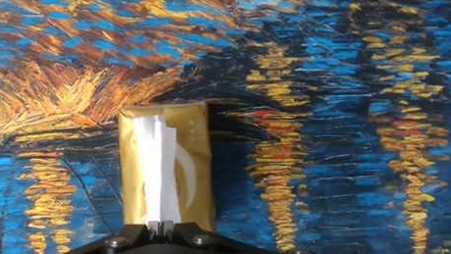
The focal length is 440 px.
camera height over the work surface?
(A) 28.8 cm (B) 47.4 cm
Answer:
B
